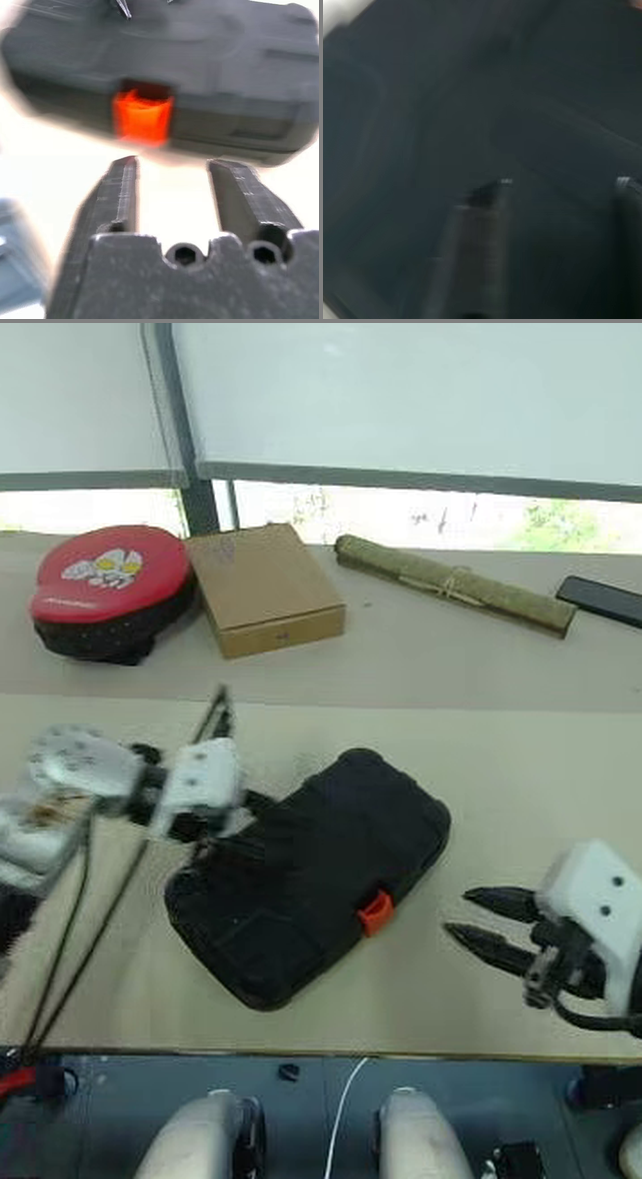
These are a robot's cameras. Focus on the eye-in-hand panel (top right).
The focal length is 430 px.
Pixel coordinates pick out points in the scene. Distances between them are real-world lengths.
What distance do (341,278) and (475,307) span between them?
0.057 meters

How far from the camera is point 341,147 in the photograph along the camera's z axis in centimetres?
12.3

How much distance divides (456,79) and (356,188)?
4.1cm

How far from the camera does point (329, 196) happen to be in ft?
0.382

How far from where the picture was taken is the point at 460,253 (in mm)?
68

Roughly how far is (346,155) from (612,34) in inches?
3.23

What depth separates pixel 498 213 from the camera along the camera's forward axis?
0.256 ft

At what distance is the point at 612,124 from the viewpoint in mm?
105

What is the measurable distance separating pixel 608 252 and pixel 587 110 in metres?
0.039

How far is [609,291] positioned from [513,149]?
0.043 meters

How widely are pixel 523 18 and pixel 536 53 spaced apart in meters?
0.015

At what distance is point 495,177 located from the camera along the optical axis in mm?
106

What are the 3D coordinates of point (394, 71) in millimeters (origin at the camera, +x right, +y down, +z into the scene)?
(-26, -26, 132)

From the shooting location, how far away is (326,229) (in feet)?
0.367

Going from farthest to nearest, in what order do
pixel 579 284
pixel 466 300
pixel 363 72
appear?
pixel 363 72 → pixel 579 284 → pixel 466 300

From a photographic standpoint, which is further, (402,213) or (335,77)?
(335,77)

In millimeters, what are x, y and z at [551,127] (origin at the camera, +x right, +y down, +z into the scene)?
(18, -8, 108)

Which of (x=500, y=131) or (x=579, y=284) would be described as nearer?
(x=579, y=284)

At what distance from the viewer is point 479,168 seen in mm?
108

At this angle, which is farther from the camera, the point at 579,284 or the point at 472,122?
the point at 472,122

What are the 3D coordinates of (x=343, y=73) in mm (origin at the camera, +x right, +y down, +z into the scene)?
(-42, -26, 137)

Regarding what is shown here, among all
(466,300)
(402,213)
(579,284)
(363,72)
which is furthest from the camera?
(363,72)

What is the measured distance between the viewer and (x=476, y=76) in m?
0.123
